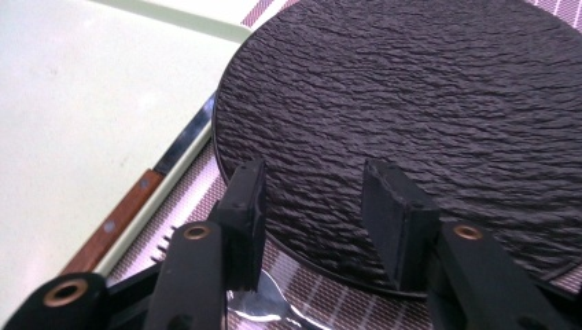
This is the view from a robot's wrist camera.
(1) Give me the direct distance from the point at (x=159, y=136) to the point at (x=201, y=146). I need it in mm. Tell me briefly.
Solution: I get 38 millimetres.
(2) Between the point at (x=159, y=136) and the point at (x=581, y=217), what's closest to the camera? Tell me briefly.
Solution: The point at (x=581, y=217), it seems.
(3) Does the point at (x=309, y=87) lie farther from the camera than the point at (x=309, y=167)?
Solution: yes
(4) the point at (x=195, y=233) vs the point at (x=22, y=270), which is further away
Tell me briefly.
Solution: The point at (x=22, y=270), I'd say.
